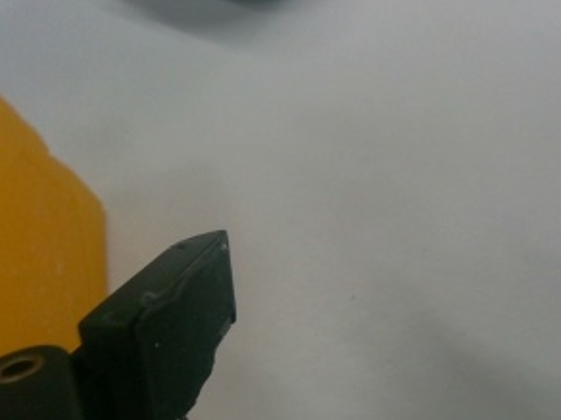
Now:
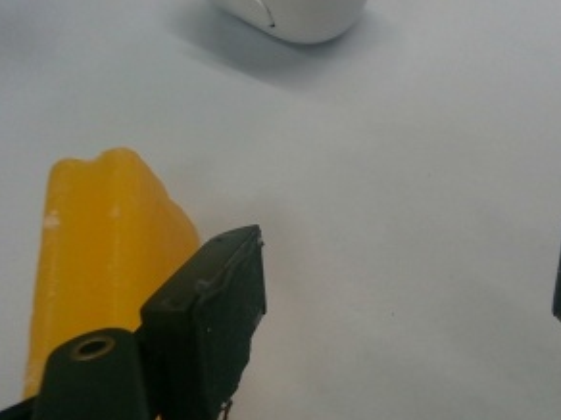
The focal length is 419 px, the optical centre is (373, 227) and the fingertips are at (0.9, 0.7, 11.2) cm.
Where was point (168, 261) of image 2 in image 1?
[34, 229]
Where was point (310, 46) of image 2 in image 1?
[252, 0]
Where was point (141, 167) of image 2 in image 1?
out of view
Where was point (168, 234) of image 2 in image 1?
[41, 197]
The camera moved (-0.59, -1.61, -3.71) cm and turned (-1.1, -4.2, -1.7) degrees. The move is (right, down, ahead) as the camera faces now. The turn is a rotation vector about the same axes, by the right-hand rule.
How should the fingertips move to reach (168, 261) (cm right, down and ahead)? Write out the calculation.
Match in image 1: (34, 229)
Lens distortion: small
Corrected for the turn = (34, 229) rotated by (1.1, 4.2, 1.7) degrees = (82, 212)
Parallax in x = 82 - 168 = -86 px
Pixels from centre = 82 - 373 = -291 px
Depth = (focal length * move right - pixels from centre * move ahead) / parallax = (419 * (-0.59) - (-291) * (-3.71)) / (-86) = (-247.21 - 1079.61) / (-86) = -1326.82 / (-86) = 15.4 cm
Right of the camera = (x - centre x) * depth / focal length = (168 - 373) * 15.4 / 419 = -7.5 cm
Down from the camera = (y - centre y) * depth / focal length = (261 - 227) * 15.4 / 419 = 1.2 cm
From the fingertips = (right, down, depth) - fingertips = (-7.5, 1.2, 15.4) - (0.9, 0.7, 11.2) = (-8.4, 0.5, 4.2) cm
Is that point where the fingertips would close? no
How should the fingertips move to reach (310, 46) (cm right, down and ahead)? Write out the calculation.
Match in image 1: (252, 0)
Lens distortion: small
Corrected for the turn = (252, 0) rotated by (1.1, 4.2, 1.7) degrees = (290, -9)
Parallax in y = -9 - 46 = -55 px
Pixels from centre = -9 - 227 = -236 px
Depth = (focal length * move down - pixels from centre * move ahead) / parallax = (419 * (-1.61) - (-236) * (-3.71)) / (-55) = (-674.59 - 875.56) / (-55) = -1550.15 / (-55) = 28.2 cm
Right of the camera = (x - centre x) * depth / focal length = (310 - 373) * 28.2 / 419 = -4.2 cm
Down from the camera = (y - centre y) * depth / focal length = (46 - 227) * 28.2 / 419 = -12.2 cm
From the fingertips = (right, down, depth) - fingertips = (-4.2, -12.2, 28.2) - (0.9, 0.7, 11.2) = (-5.1, -12.9, 17.0) cm
Is that point where the fingertips would close? no
